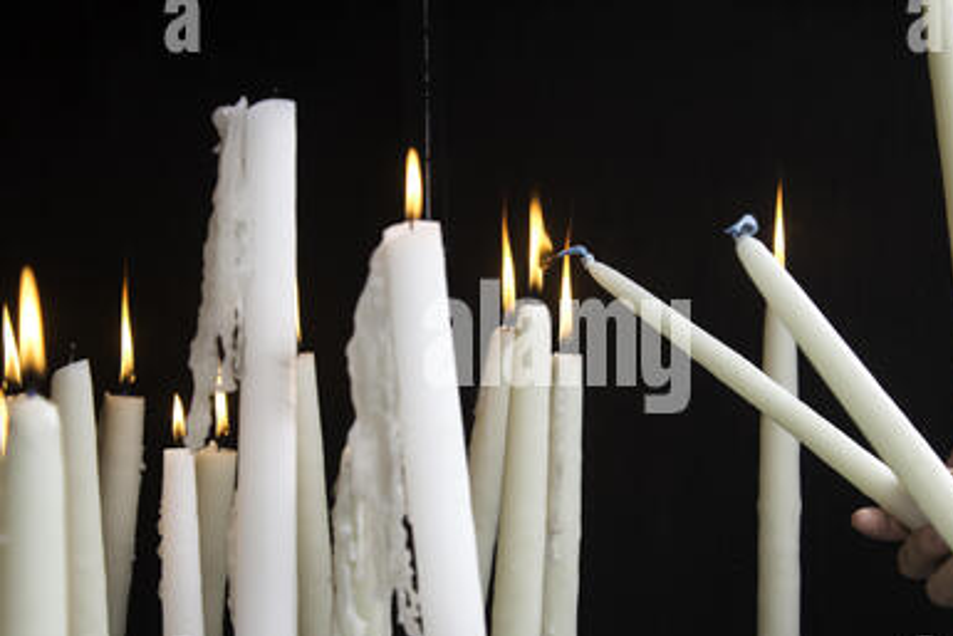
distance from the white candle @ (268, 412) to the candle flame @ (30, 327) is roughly 12.4 centimetres
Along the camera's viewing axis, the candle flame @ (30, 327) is 80.7 centimetres out.
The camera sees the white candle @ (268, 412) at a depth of 81.2 centimetres.
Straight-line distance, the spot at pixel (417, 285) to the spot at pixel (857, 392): 24.3 centimetres.
